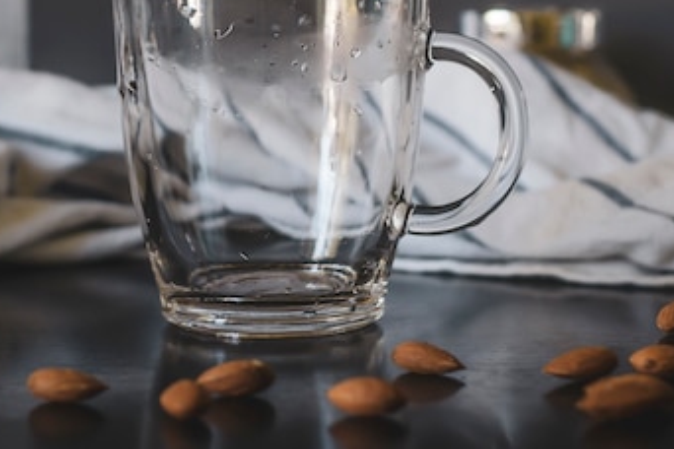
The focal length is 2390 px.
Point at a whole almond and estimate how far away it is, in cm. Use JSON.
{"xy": [623, 396], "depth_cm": 58.8}
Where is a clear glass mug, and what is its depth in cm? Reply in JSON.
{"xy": [288, 136], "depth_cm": 66.8}
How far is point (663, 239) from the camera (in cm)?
76.9
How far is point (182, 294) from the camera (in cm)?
68.3
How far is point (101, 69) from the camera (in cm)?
120.3
